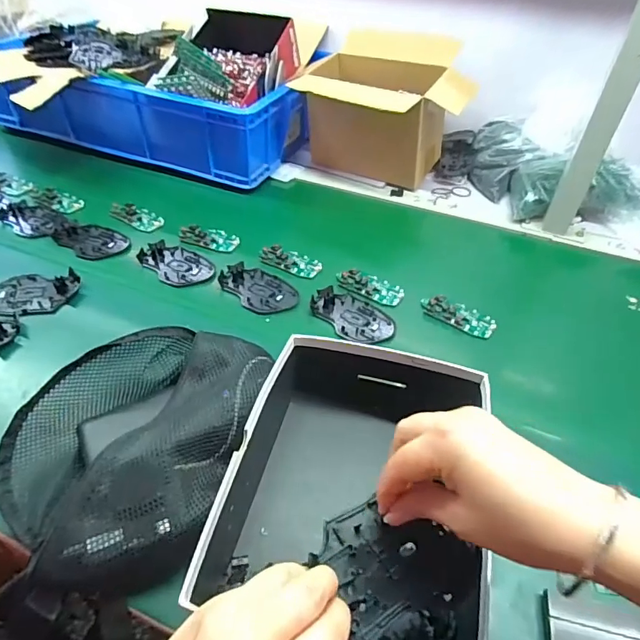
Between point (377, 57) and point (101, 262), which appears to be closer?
point (101, 262)

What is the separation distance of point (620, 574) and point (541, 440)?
0.290 m

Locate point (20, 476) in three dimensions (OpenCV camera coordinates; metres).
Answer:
(-0.271, 0.141, 0.416)

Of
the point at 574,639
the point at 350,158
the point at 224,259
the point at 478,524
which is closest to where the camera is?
the point at 478,524

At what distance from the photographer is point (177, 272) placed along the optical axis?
654 mm

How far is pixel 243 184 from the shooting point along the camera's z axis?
823mm

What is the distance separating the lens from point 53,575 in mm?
342

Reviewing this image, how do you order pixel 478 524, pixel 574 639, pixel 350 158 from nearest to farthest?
1. pixel 478 524
2. pixel 574 639
3. pixel 350 158

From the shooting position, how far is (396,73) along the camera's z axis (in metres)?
0.883

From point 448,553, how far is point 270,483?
0.550 ft

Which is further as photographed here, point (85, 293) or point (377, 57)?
point (377, 57)

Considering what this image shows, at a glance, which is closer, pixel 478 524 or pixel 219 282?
pixel 478 524

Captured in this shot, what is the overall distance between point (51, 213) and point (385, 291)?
0.556 metres

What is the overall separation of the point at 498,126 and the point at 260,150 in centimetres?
46.4

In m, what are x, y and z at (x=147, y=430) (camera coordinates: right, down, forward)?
(-0.153, 0.098, 0.408)

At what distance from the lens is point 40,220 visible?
73.6 cm

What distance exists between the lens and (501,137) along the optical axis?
87.2 cm

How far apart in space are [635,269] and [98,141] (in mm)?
1010

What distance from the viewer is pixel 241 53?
89.6cm

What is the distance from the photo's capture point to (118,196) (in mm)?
813

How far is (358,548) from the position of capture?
285mm

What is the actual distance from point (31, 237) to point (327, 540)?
2.184 feet

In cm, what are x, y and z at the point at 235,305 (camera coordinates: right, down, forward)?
(-11.3, -2.0, 61.3)
